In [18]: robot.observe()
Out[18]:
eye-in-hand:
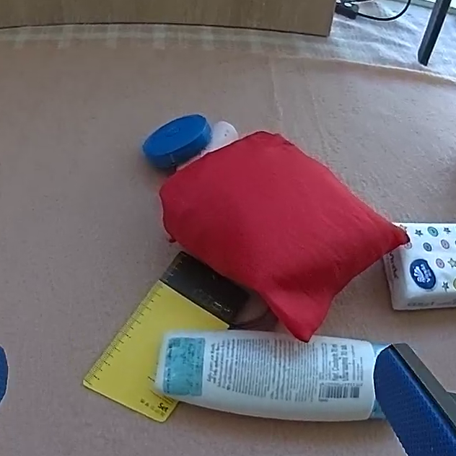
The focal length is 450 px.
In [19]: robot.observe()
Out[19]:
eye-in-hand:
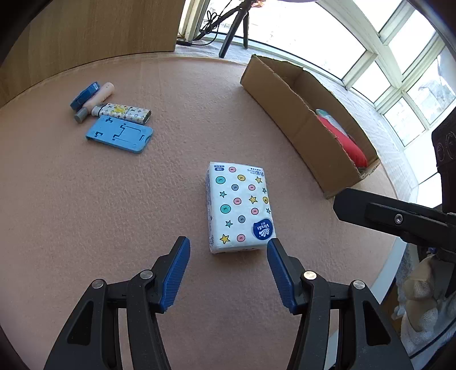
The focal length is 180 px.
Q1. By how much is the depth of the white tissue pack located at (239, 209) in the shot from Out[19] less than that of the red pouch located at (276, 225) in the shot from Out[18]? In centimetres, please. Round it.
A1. 9 cm

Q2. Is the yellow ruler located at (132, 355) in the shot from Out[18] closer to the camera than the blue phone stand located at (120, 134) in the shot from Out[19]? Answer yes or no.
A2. no

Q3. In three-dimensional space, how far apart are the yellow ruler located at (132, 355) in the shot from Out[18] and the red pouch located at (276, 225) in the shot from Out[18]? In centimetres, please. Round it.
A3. 11 cm

